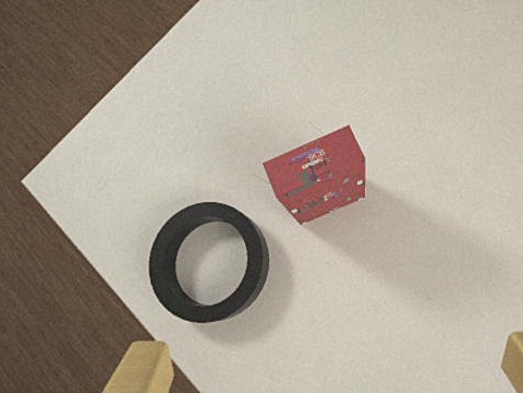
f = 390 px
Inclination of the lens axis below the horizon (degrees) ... 70 degrees
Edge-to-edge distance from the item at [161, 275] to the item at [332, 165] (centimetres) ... 3.5 centimeters
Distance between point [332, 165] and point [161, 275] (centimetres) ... 18.7 centimeters
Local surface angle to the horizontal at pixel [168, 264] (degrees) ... 88 degrees
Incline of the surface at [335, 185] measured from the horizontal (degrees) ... 90 degrees
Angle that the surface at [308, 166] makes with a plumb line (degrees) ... 90 degrees
